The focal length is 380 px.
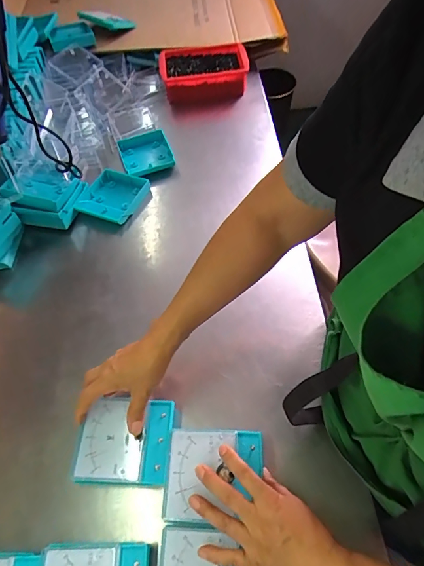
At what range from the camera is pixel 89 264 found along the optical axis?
2.191 feet

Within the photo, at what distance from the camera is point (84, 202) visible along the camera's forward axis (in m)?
0.732

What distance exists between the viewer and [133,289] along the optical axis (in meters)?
0.658

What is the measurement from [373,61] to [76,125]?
68.5cm

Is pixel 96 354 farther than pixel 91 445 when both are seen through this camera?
Yes

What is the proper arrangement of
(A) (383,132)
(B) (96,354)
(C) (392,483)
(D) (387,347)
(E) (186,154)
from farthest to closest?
(E) (186,154)
(B) (96,354)
(C) (392,483)
(A) (383,132)
(D) (387,347)

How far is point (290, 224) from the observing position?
41.1 centimetres

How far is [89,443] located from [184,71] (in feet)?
2.747

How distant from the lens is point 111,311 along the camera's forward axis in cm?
63.0

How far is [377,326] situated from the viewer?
8.07 inches

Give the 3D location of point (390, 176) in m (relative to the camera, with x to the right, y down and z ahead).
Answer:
(0.114, -0.068, 0.245)

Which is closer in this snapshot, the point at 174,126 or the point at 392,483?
the point at 392,483

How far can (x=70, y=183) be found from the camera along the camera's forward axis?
0.703 m

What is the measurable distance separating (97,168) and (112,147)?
9.1 centimetres

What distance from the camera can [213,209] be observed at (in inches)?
28.81

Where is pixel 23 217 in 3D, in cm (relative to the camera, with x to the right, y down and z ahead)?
(-33.3, -11.5, 67.8)

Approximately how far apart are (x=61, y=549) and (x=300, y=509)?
0.858 feet

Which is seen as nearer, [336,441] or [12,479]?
[336,441]

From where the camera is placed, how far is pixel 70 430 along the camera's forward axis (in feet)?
1.727

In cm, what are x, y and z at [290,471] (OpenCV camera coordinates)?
(12.4, 29.6, 60.2)

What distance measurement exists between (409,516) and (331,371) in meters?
0.146

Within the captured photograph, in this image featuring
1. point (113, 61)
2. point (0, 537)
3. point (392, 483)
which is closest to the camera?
point (392, 483)

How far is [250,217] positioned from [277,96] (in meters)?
1.627
